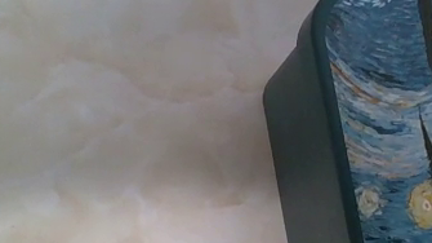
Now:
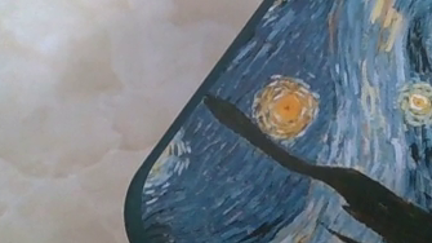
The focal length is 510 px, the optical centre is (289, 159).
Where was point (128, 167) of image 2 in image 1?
[237, 104]
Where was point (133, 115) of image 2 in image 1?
[246, 59]
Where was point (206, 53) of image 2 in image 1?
hidden
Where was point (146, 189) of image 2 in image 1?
moved
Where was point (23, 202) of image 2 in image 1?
[140, 117]
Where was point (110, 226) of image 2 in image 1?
[217, 153]
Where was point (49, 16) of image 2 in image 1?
out of view
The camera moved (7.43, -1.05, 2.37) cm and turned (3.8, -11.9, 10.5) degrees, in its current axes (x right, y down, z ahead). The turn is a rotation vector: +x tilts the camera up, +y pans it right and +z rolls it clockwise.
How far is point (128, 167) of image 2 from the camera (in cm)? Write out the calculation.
Same point in image 1: (237, 104)
Lens distortion: small
With the camera's turn undone = (237, 104) rotated by (-3.8, 11.9, -10.5) degrees = (337, 139)
Disparity in x = 337 - 128 = 209 px
Pixels from centre = 337 - 289 = 48 px
Depth = (focal length × move right - pixels from centre × move ahead) / disparity = (510 × 7.43 - 48 × 2.37) / 209 = (3789.3 - 113.76) / 209 = 3675.54 / 209 = 17.6 cm
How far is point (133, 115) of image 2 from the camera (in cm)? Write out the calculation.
Same point in image 1: (246, 59)
Lens distortion: small
With the camera's turn undone = (246, 59) rotated by (-3.8, 11.9, -10.5) degrees = (337, 93)
Disparity in x = 337 - 133 = 204 px
Pixels from centre = 337 - 289 = 48 px
Depth = (focal length × move right - pixels from centre × move ahead) / disparity = (510 × 7.43 - 48 × 2.37) / 204 = (3789.3 - 113.76) / 204 = 3675.54 / 204 = 18.0 cm
